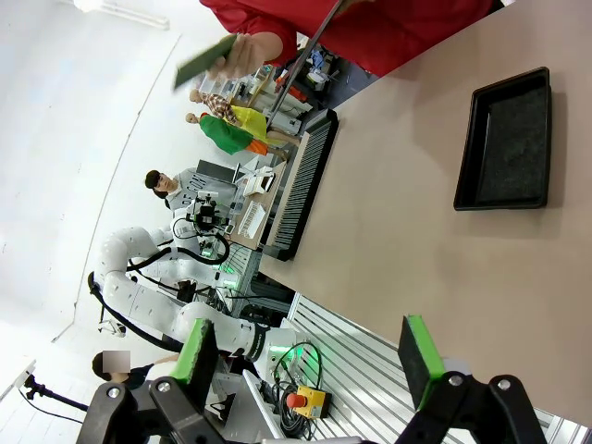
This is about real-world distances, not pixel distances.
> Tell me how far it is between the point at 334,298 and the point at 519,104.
Measured in 3D, the distance from the point at 334,298 to the point at 519,104 is 19 in.
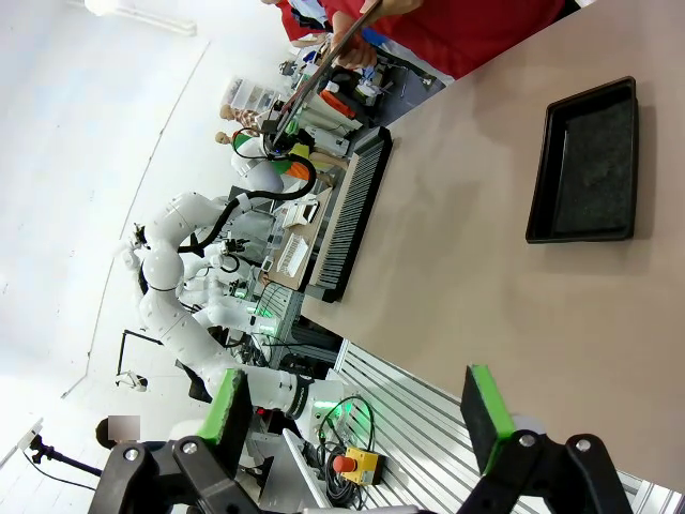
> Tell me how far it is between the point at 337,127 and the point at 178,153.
Measured in 3D, the distance from the point at 337,127 to the point at 178,153 is 88 in.
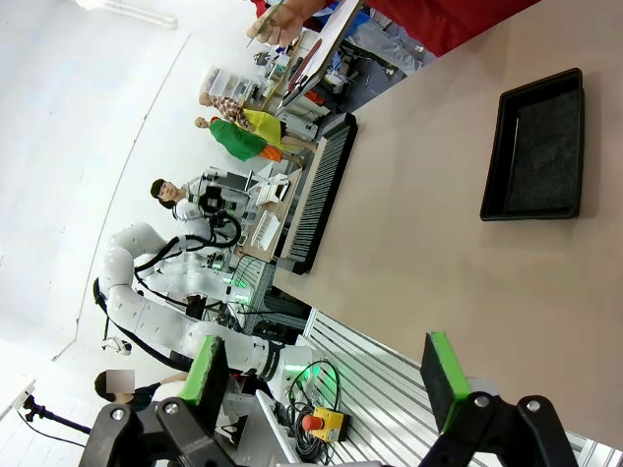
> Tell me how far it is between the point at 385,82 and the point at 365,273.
Measured in 3D, the distance from the point at 385,82 to the point at 365,273 is 130 in.
